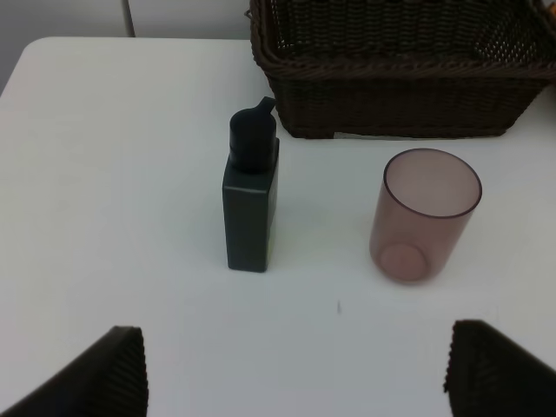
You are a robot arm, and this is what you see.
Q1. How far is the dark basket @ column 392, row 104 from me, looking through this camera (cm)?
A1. 50.4 centimetres

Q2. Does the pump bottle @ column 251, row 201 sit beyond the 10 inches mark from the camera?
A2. yes

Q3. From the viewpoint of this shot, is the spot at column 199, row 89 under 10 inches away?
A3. no

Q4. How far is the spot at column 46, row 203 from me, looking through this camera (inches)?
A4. 19.1 inches

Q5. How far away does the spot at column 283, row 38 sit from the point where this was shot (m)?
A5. 0.631 metres

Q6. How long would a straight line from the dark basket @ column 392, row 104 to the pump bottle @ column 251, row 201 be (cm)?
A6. 20.7 centimetres

